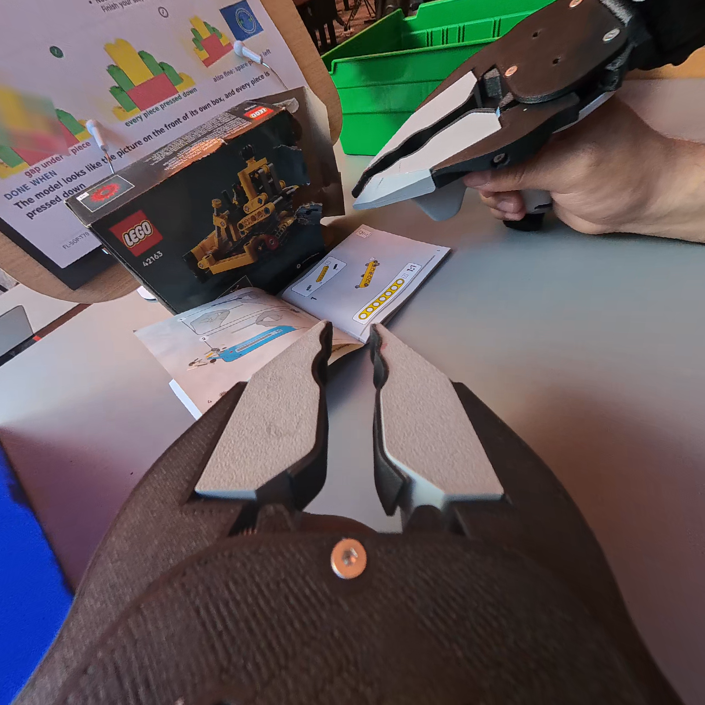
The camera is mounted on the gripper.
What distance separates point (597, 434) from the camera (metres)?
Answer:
It's 0.156 metres away.
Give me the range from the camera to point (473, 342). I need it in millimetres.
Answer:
Close to 204 millimetres.
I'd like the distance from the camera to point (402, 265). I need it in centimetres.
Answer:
Close to 26.1 centimetres.
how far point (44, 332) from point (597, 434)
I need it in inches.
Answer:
I get 20.1 inches.
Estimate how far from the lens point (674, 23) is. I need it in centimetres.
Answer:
I'd say 13.4 centimetres.
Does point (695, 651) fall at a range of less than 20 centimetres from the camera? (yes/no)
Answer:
yes
